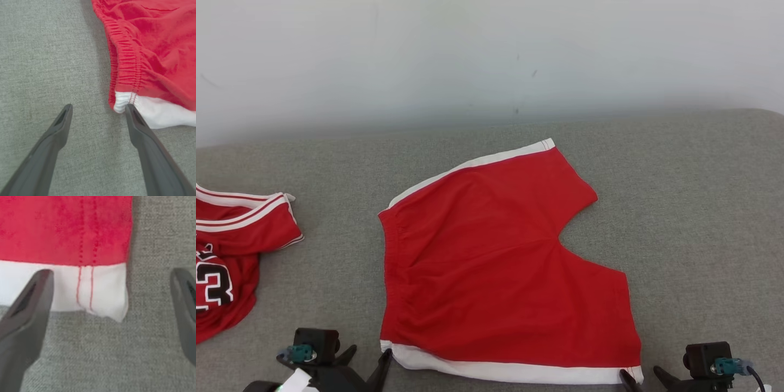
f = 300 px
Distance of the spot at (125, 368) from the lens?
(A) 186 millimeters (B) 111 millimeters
B
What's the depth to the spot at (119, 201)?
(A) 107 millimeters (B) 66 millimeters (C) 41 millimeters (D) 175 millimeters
A
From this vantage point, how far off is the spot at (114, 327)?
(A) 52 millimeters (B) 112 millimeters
B
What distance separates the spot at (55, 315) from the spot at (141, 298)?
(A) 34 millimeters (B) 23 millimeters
A
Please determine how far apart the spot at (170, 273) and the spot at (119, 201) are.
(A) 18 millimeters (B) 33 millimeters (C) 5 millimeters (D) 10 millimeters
B
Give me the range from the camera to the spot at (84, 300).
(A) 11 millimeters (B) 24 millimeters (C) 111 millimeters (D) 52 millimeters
C
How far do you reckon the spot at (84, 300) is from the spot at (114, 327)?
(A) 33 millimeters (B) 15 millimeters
B
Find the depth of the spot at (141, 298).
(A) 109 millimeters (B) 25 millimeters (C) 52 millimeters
A
